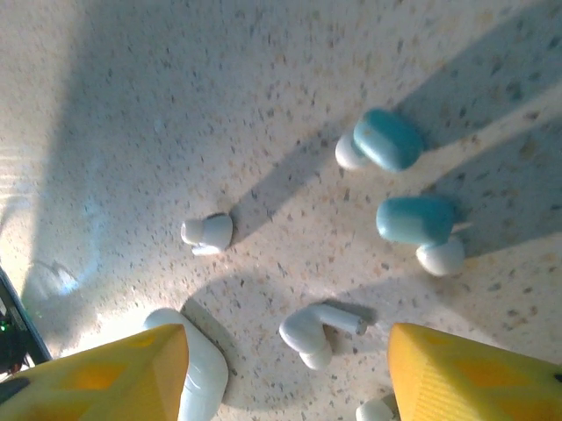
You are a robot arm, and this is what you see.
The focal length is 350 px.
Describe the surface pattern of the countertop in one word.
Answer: Speckled
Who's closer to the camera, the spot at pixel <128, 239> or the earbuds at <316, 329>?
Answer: Closer: the earbuds at <316, 329>
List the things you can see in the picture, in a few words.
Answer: Earbuds, rounded white object, yellow gripper fingers, countertop
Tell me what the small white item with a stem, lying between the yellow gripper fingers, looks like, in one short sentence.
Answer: It looks like a white wireless earbud.
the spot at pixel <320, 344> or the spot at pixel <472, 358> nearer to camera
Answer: That would be the spot at pixel <472, 358>.
